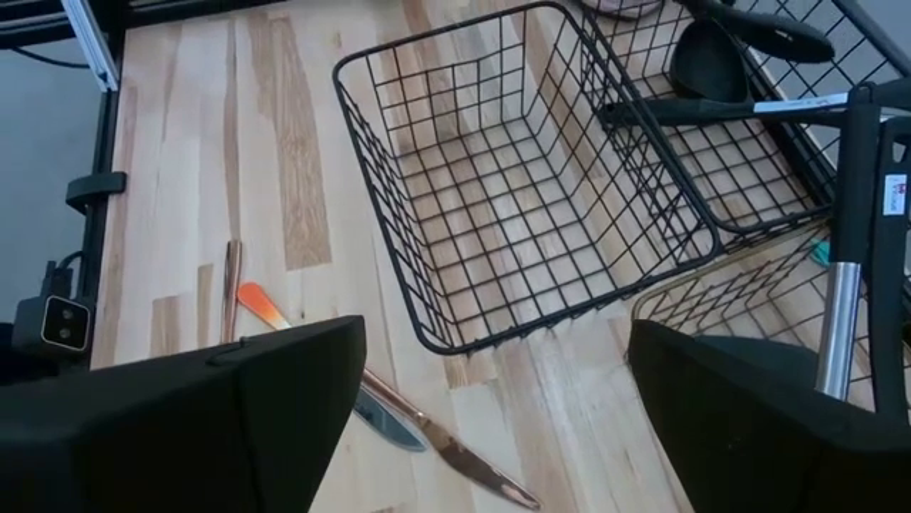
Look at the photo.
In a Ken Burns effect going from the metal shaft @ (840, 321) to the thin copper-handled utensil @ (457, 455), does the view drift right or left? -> Left
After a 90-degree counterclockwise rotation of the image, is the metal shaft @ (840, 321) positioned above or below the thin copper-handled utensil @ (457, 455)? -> Above
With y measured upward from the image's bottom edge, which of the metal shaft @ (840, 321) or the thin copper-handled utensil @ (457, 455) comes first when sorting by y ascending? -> The thin copper-handled utensil
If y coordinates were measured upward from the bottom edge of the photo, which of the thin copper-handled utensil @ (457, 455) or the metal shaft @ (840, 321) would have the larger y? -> The metal shaft
